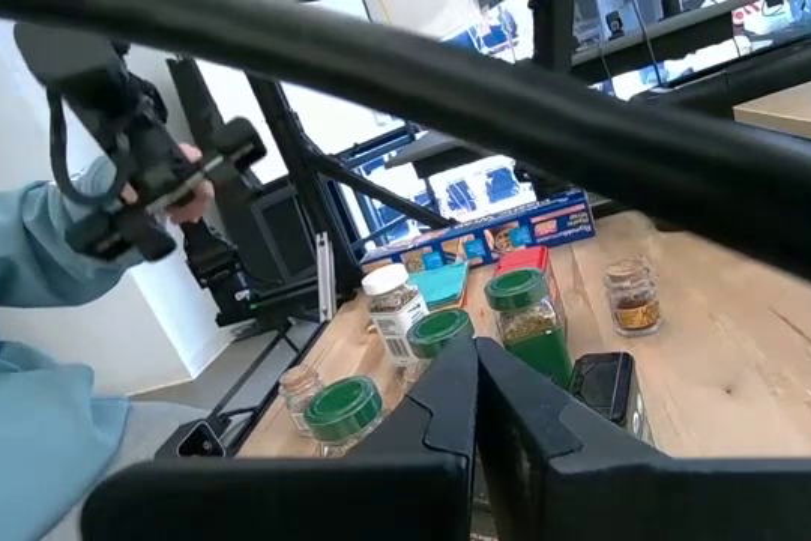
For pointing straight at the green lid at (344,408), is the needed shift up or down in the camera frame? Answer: Down.
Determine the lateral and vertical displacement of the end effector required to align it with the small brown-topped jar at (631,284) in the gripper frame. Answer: 161 millimeters right; 99 millimeters down.
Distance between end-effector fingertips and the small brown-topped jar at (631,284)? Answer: About 346 millimeters.
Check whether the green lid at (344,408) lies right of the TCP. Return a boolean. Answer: False
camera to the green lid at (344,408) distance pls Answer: About 276 millimeters.
